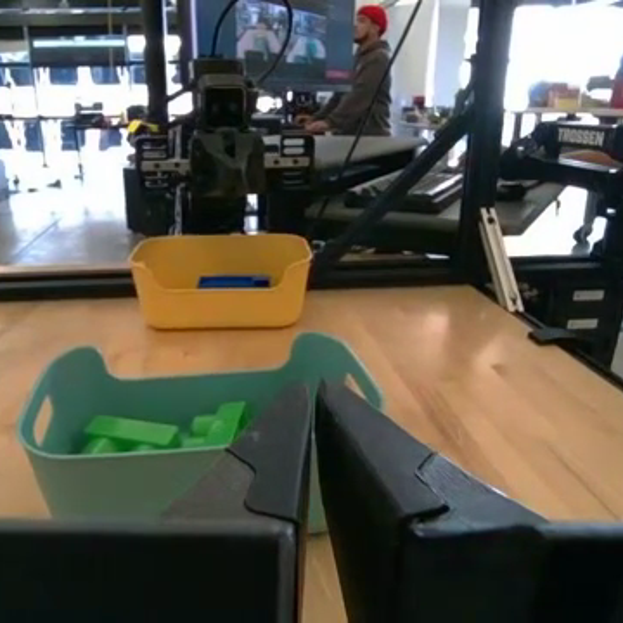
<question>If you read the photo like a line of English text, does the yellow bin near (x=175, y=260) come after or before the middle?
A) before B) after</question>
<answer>A) before</answer>
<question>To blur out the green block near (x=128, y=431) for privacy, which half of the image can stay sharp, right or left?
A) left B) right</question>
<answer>B) right</answer>
